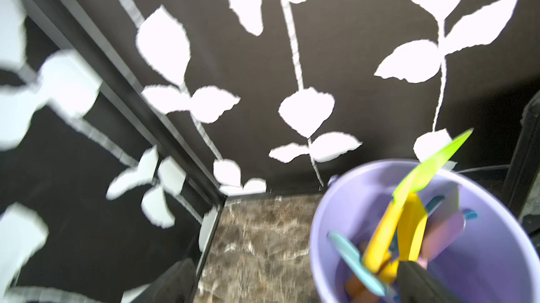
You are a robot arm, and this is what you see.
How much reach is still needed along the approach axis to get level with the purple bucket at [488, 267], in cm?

Around 9.1 cm

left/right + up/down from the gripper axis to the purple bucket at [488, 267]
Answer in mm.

217 mm right, 127 mm down

